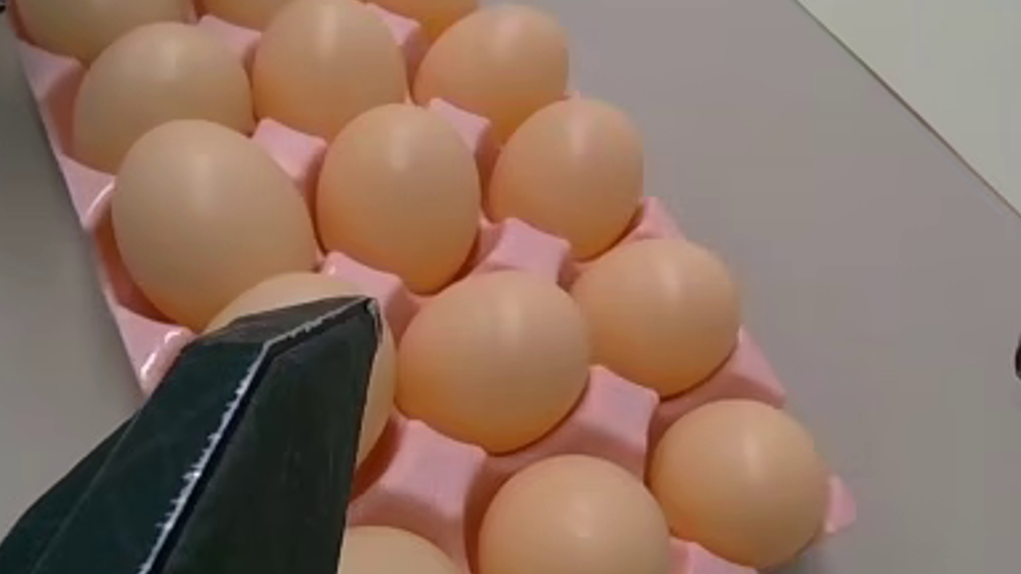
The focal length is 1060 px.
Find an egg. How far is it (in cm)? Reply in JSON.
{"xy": [208, 216], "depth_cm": 22.0}
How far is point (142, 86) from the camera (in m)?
0.25
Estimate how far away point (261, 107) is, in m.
0.27
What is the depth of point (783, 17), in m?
0.43
